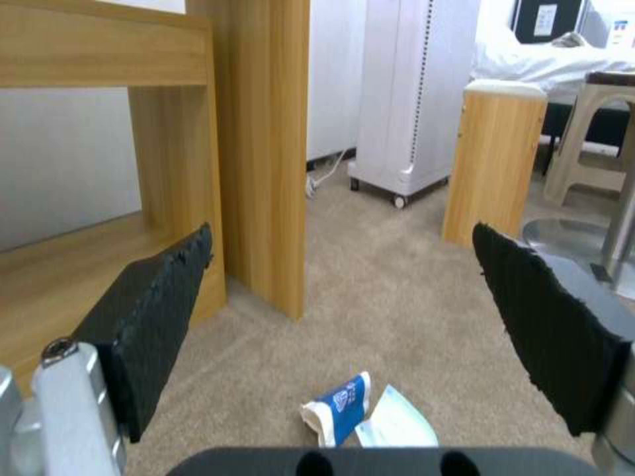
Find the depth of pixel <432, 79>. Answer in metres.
Estimated at 1.258 metres.
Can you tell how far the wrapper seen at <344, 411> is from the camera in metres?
Looks like 0.525 metres.
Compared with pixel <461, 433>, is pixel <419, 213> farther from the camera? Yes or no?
Yes
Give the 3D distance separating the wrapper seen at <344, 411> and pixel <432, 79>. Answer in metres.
Just about 1.084 metres.
